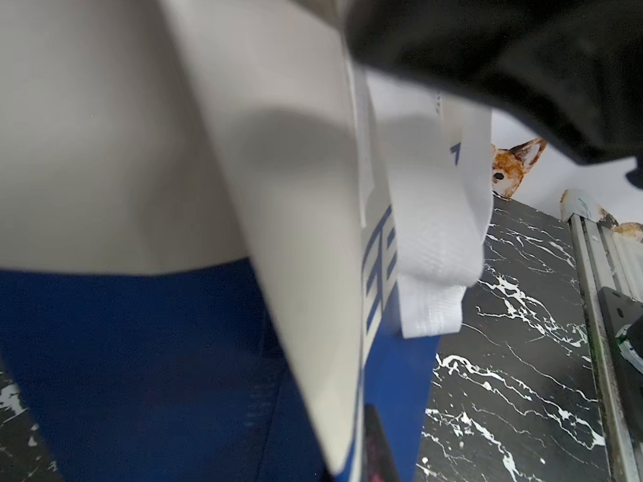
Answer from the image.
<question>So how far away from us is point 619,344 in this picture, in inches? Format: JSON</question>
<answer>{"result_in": 12.4}</answer>
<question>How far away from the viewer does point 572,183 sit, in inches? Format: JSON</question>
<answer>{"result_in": 20.8}</answer>
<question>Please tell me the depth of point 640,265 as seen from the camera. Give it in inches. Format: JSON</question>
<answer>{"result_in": 17.9}</answer>
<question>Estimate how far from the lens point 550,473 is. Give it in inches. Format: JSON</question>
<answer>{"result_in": 9.0}</answer>
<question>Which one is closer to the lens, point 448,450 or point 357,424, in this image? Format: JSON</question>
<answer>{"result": "point 357,424"}</answer>
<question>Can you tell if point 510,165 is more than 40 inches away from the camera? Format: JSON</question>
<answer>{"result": false}</answer>
